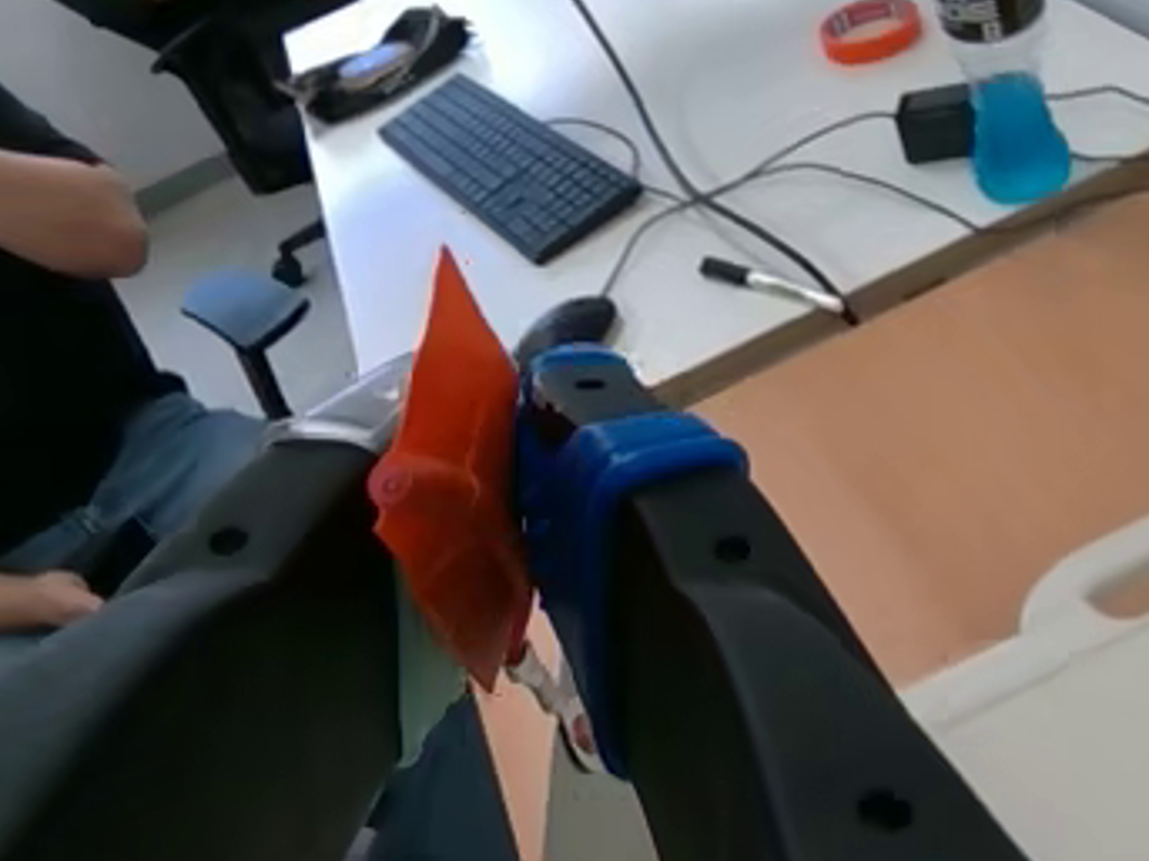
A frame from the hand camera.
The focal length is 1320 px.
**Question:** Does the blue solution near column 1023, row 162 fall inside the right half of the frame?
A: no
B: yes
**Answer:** B: yes

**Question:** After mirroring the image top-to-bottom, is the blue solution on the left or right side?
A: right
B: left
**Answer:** A: right

